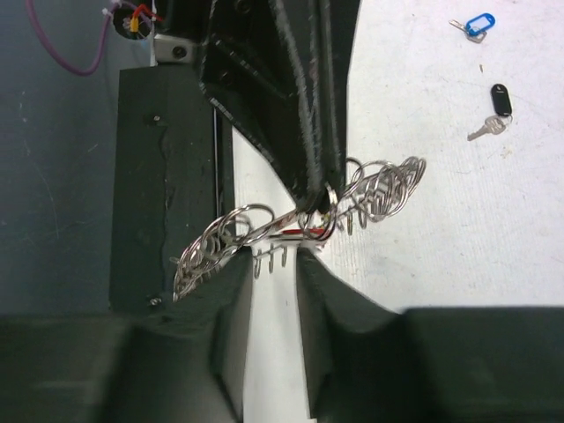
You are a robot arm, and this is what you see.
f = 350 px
How far away from the viewer does the spot at column 337, row 93 sit? Give it in cm. A rough figure will do. Don't use digits.
eleven centimetres
Say the depth of the spot at column 160, row 343. Give it in cm. A rough figure will do. Don't use digits.
four centimetres
How far is the spot at column 497, row 196 from where the picture was taken? Give it in cm. A rough figure will do. Don't use digits.
forty-two centimetres
Estimate the real-world distance between the spot at column 337, row 93 and the spot at column 160, row 343. Give it in cm. A rough figure will do. Don't use digits.
nine centimetres
